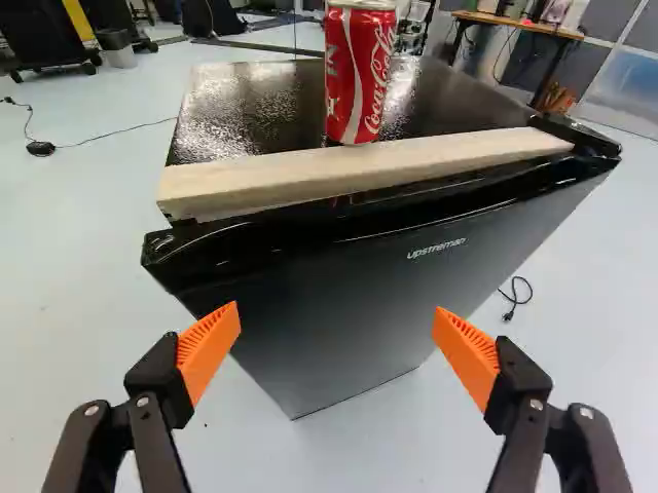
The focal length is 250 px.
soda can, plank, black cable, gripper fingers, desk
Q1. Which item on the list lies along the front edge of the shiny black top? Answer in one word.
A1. Plank

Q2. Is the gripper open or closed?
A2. The gripper is open.

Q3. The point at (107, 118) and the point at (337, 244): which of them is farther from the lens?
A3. The point at (107, 118)

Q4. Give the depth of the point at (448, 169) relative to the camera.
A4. 9.8 inches

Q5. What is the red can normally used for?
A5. It is normally used to hold a soft drink.

